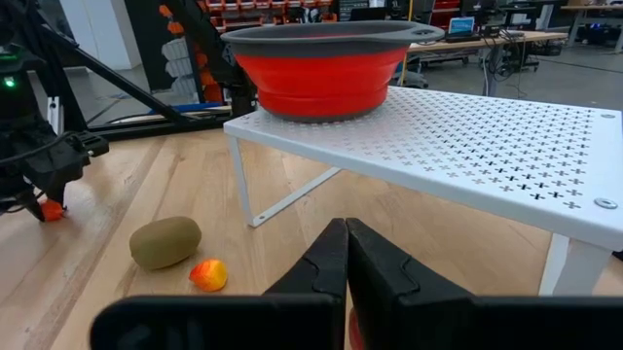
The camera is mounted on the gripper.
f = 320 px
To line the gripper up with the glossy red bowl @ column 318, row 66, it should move 0.6 centimeters left and 5.0 centimeters up.
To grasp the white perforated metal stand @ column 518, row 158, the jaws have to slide right.
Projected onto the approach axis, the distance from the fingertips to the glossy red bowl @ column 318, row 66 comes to 16.6 centimeters.
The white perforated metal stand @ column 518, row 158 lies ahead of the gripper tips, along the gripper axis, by 11.3 centimeters.
